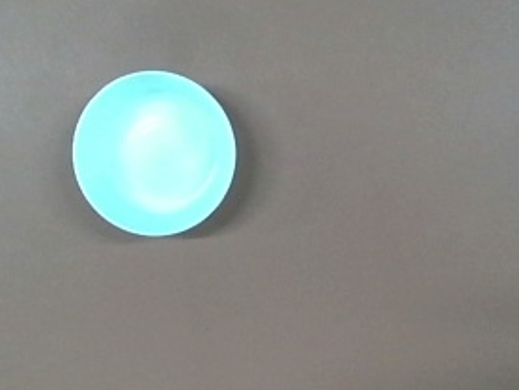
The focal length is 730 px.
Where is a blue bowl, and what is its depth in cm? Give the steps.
Location: (154, 137)
Endpoints: (154, 71), (154, 236)
Apparent size = 236 - 71 = 165 px
Actual size ~ 12.1 cm
Depth = focal length * actual size / apparent size = 730 * 12.1 / 165 = 53.5 cm
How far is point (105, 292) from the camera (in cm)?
58.6
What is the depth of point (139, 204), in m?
0.566
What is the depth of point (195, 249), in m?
0.579
